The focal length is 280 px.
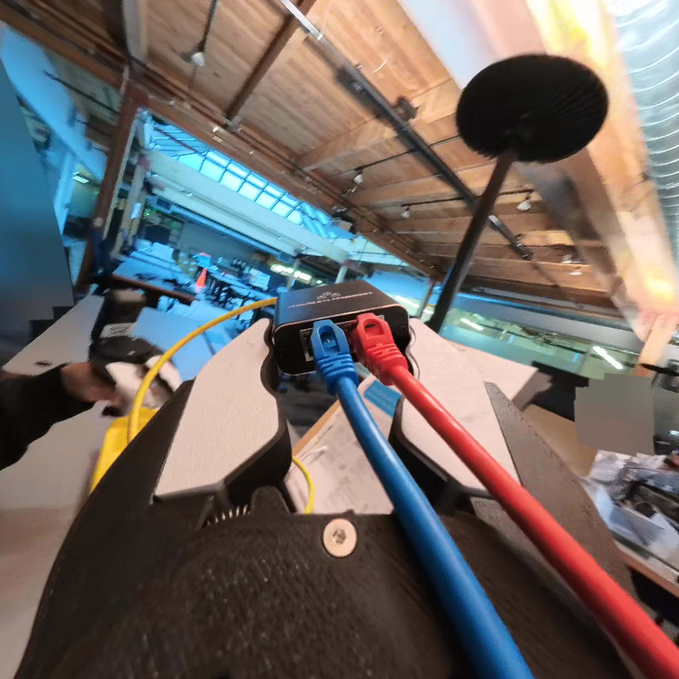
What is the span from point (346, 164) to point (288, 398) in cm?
401.5

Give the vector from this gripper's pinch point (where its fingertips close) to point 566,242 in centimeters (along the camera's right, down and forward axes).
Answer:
(369.4, -158.1, 450.1)

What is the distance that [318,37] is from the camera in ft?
7.122

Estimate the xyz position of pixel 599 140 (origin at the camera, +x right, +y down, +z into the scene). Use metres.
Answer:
(1.807, -1.387, 1.982)

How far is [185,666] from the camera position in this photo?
38 millimetres

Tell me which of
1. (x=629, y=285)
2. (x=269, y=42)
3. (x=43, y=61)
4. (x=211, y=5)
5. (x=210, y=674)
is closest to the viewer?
(x=210, y=674)

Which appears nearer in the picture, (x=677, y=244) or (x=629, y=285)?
(x=677, y=244)

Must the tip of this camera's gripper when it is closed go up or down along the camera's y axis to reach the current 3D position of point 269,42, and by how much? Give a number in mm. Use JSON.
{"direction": "up", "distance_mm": 3066}

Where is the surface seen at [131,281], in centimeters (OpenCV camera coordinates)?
(-194.6, -54.0, 265.9)

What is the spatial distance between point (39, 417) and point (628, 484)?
7.731 ft

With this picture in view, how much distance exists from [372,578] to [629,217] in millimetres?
3905

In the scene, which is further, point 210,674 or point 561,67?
point 561,67

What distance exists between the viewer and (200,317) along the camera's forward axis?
3.904 meters

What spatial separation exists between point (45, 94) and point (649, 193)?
759.6 centimetres

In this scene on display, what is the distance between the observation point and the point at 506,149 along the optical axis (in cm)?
88.7

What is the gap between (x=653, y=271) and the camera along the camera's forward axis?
136.44 inches

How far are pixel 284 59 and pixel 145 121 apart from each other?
3.367m

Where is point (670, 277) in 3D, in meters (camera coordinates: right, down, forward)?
(4.022, -0.758, 3.460)

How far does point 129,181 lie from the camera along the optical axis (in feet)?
16.210

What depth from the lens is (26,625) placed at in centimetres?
32.6

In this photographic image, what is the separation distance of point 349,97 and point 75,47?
3620 millimetres

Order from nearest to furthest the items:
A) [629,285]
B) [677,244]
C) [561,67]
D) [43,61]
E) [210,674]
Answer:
[210,674]
[561,67]
[677,244]
[629,285]
[43,61]

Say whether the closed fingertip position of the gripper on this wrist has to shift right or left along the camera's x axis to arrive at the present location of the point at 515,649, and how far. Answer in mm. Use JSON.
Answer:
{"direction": "right", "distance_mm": 24}

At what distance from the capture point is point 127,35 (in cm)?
318.6

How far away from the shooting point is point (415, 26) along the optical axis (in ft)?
7.437

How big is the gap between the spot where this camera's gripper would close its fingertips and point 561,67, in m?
0.980

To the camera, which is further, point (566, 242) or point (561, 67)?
point (566, 242)
